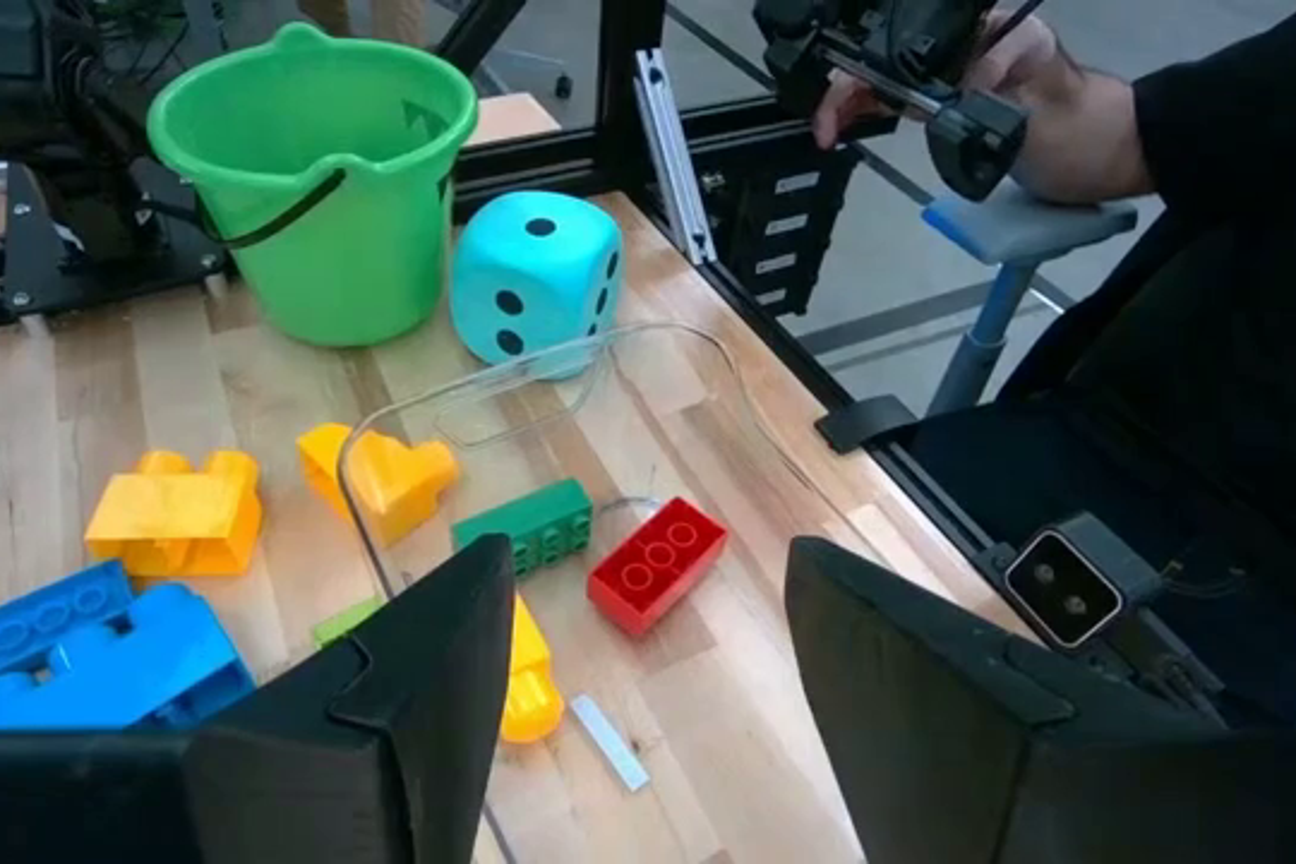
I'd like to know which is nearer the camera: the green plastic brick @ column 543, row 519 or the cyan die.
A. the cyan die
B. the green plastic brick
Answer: B
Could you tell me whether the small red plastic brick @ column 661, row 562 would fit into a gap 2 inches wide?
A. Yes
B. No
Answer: A
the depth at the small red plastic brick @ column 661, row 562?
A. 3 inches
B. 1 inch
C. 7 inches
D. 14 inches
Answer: D
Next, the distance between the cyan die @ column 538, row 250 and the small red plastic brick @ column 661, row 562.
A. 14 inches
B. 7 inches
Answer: B
